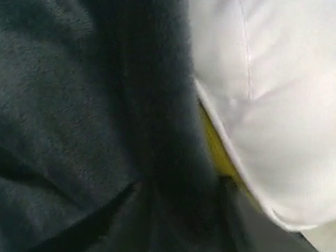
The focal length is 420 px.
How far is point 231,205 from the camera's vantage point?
11.1 cm

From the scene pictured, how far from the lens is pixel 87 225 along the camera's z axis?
0.321 feet

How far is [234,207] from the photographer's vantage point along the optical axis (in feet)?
0.357

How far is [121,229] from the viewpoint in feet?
0.312

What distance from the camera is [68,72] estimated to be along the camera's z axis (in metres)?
0.171

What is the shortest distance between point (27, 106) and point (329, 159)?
115mm

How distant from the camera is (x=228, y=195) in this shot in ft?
0.393

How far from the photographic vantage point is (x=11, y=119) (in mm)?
170

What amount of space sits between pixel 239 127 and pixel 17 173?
3.96 inches

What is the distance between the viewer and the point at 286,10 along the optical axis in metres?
0.130

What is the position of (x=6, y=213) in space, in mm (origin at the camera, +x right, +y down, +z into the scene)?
(-67, 37, 180)

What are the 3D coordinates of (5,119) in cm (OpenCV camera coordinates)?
(-6.3, -0.2, 16.9)

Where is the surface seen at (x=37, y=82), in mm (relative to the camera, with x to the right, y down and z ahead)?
(-51, -17, 169)

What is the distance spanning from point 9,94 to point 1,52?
0.052 ft

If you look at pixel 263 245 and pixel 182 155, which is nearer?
pixel 263 245

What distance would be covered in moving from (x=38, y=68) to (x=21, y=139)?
30 mm

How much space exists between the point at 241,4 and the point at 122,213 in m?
0.070

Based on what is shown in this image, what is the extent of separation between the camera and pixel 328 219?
145 millimetres

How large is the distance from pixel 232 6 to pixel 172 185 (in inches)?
2.43
